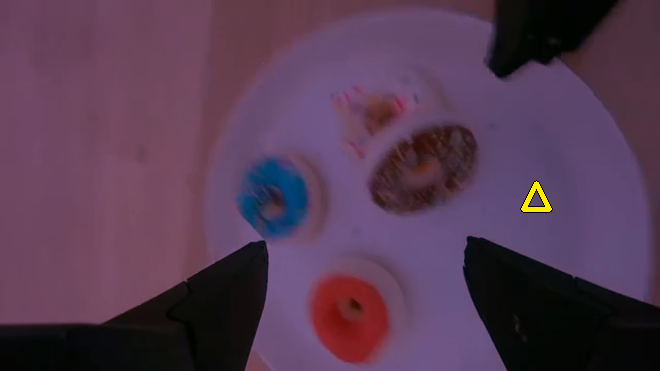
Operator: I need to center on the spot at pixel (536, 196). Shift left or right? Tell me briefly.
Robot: My answer: right.
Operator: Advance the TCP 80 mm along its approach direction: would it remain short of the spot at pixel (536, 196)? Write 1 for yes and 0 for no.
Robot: 0
